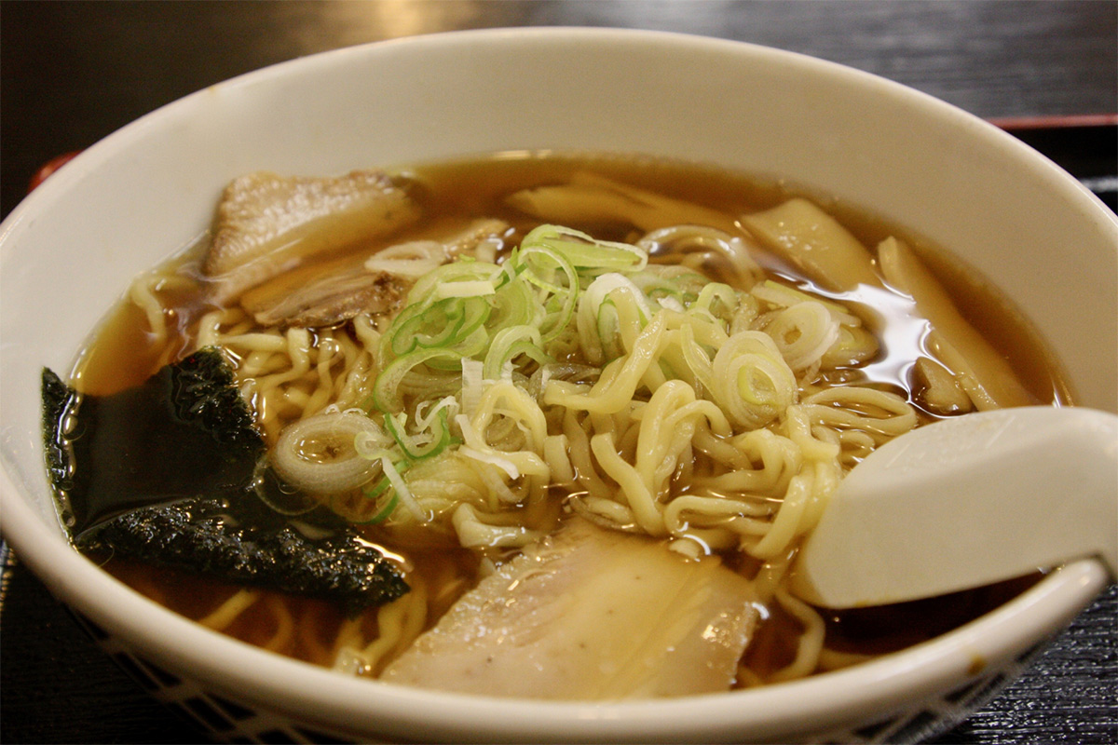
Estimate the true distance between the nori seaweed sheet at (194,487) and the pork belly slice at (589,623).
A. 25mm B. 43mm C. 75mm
C. 75mm
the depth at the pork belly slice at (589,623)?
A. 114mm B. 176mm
B. 176mm
